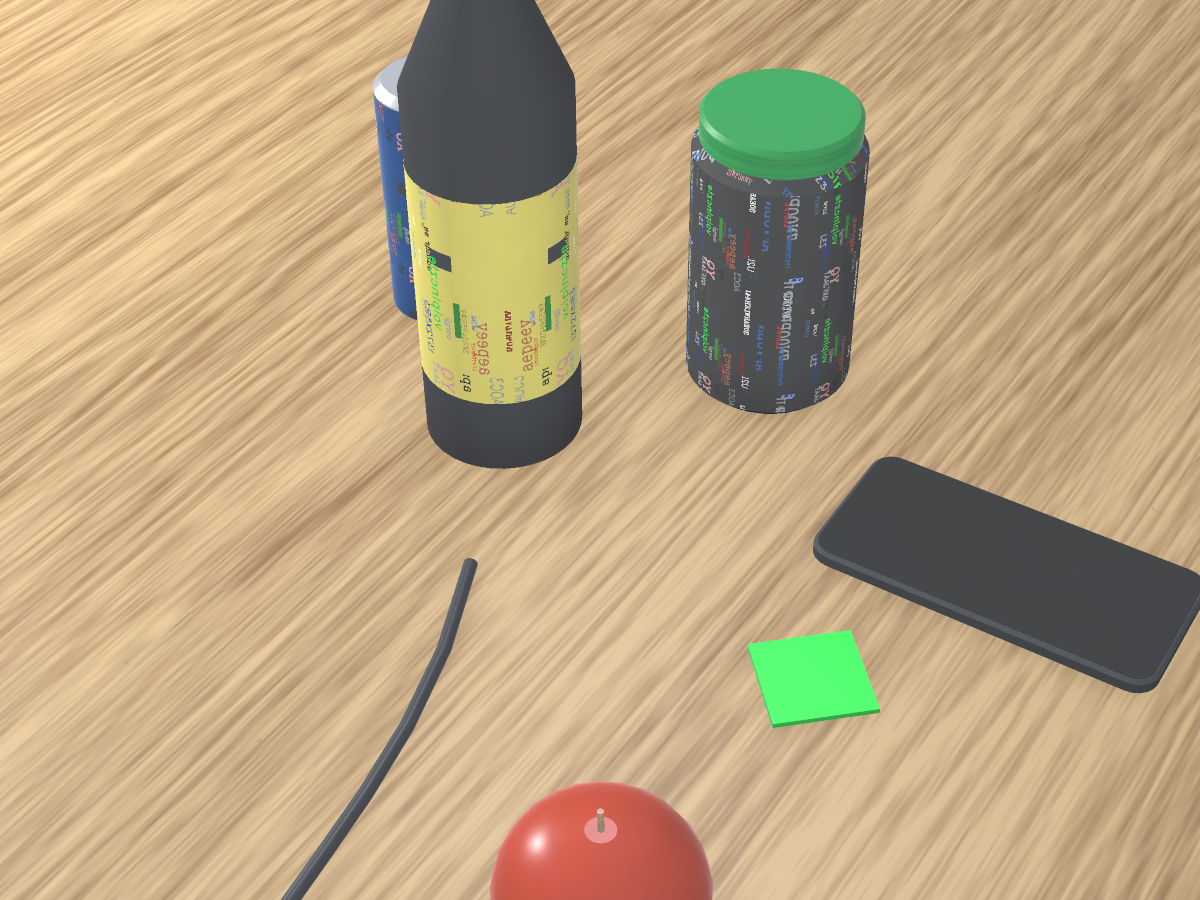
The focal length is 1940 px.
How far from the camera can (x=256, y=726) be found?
0.801 meters

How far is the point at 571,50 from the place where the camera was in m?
1.213

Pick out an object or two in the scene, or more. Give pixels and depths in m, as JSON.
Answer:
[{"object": "jar", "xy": [775, 239], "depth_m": 0.872}, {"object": "phone", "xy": [1013, 572], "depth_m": 0.852}]

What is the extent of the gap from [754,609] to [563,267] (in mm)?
173

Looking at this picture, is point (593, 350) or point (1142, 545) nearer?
point (1142, 545)

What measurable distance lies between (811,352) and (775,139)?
0.114 metres

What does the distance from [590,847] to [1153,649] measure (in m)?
0.287

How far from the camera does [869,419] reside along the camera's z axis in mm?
944

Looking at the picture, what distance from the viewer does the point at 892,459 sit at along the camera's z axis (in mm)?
909

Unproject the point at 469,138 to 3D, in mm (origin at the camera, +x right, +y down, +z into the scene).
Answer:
(-54, -128, 799)

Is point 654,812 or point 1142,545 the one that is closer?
point 654,812

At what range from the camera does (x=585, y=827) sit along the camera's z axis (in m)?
0.669

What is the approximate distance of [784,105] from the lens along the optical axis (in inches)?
34.49

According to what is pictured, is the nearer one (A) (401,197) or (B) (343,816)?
(B) (343,816)

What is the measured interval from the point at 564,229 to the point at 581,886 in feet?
1.024

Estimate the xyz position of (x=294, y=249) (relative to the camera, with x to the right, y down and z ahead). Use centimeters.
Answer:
(-16.6, -10.9, 105.5)

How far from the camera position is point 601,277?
3.390ft

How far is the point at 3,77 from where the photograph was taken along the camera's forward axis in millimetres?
1195
